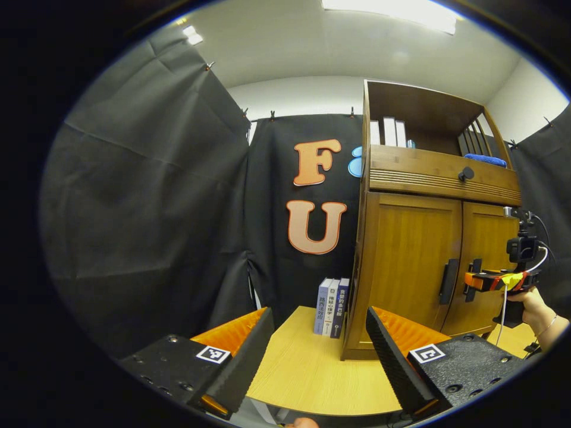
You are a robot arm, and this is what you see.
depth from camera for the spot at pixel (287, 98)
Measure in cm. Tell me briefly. The spot at pixel (287, 98) has a depth from the camera of 170.6 centimetres.
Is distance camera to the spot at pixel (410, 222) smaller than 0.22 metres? No
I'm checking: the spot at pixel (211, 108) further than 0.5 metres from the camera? Yes
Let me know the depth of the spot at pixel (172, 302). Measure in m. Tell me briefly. The range from the camera to the spot at pixel (172, 302) is 0.536 metres.
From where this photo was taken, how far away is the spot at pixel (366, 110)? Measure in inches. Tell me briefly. The spot at pixel (366, 110) is at a depth of 20.9 inches.
